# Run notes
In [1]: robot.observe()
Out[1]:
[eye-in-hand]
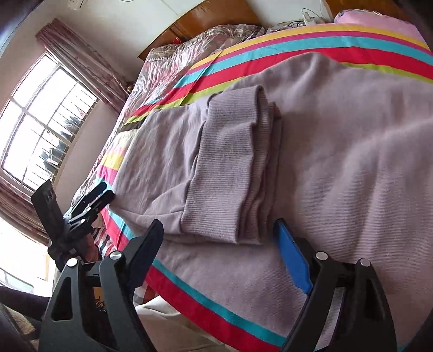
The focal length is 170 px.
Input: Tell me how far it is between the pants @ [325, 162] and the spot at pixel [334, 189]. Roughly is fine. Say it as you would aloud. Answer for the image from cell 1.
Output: two centimetres
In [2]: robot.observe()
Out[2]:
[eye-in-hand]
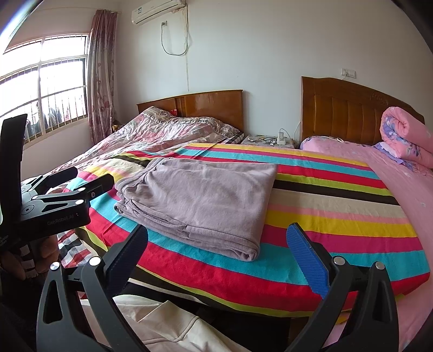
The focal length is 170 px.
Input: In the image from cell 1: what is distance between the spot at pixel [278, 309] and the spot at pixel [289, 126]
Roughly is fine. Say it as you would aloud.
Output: fifteen centimetres
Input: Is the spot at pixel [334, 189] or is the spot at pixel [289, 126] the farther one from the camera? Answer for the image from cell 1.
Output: the spot at pixel [289, 126]
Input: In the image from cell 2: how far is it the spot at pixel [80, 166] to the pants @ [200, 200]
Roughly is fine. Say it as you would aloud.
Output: one hundred thirty-nine centimetres
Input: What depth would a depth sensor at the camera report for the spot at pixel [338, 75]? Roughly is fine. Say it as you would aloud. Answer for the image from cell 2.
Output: one hundred ten centimetres
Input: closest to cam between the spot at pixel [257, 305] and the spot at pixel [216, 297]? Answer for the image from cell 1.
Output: the spot at pixel [257, 305]
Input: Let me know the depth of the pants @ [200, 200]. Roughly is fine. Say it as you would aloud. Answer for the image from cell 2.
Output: twenty-nine centimetres
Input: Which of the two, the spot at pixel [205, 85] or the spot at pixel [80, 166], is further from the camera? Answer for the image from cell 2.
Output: the spot at pixel [205, 85]
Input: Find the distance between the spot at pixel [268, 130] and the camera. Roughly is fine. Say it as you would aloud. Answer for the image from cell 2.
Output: one hundred sixty-seven centimetres
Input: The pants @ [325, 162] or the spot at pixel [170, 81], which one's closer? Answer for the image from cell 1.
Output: the pants @ [325, 162]
